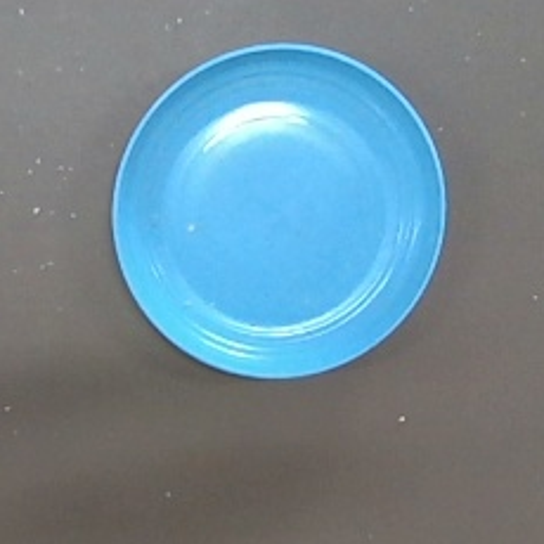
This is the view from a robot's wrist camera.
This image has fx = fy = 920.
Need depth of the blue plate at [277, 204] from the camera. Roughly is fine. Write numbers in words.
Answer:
Fifty-six centimetres
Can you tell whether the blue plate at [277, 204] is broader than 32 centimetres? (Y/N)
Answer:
N
